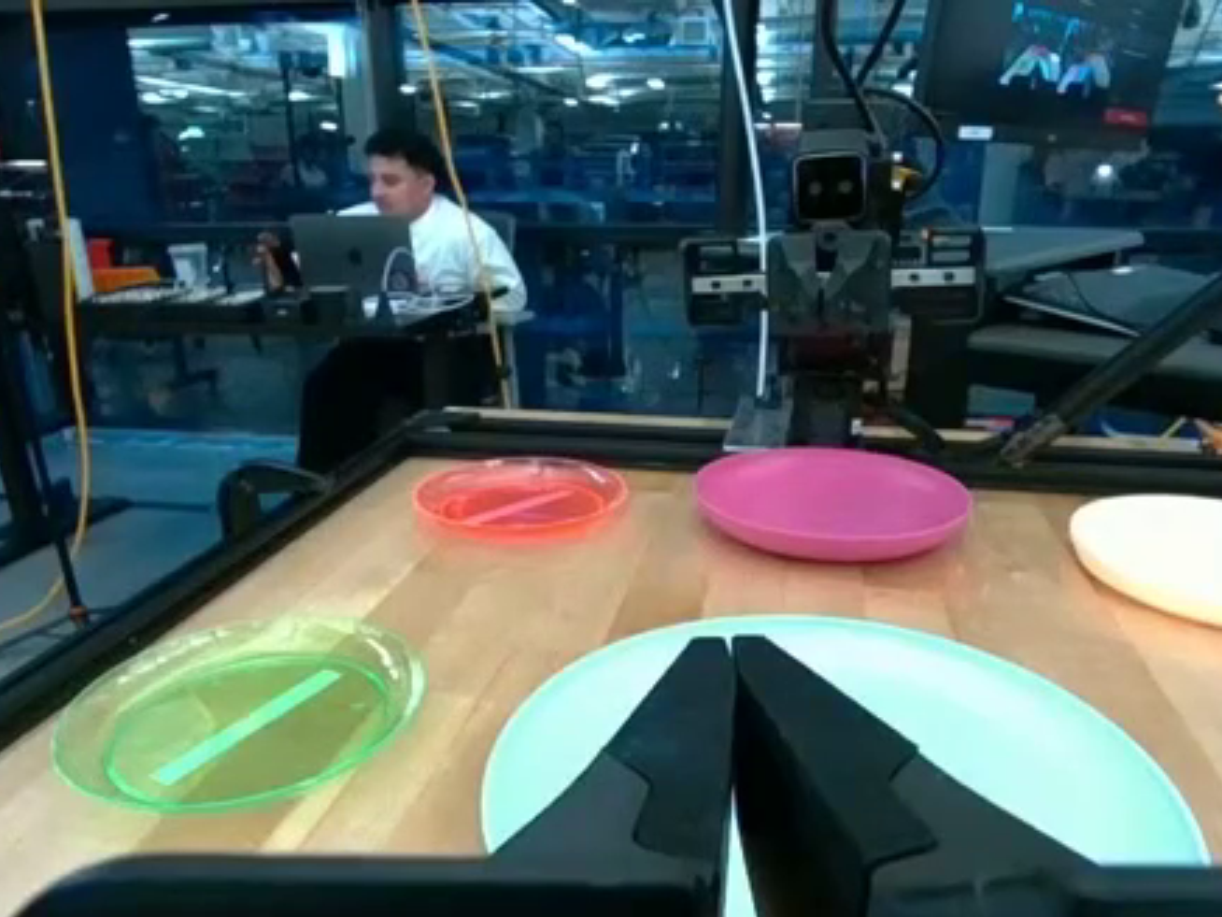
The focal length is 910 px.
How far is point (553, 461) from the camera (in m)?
0.719
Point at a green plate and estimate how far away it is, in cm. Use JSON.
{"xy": [253, 705], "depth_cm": 41.5}
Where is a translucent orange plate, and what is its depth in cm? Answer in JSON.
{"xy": [503, 500], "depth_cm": 65.6}
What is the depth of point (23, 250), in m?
1.883
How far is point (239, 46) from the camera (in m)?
3.154
